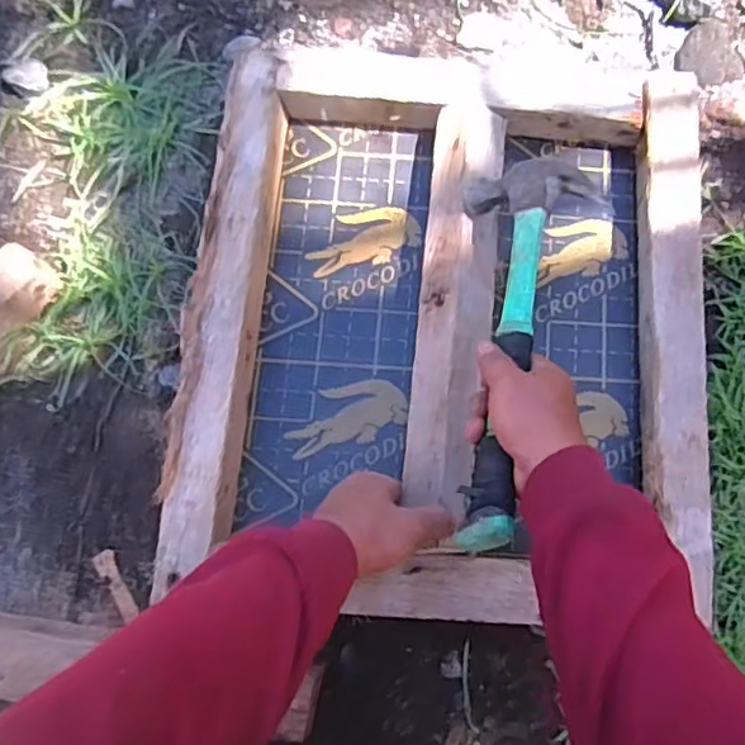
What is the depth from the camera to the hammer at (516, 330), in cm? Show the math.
Opposite edges: (561, 155), (457, 547)
True span across the view ≈ 29.2 cm
Span in the image = sqrt((561 - 457)^2 + (547 - 155)^2) = 406 px
Focal length ≈ 730 px
Distance from the camera = focal length * true span / span in the image = 730 * 29.2 / 406 = 52.5 cm
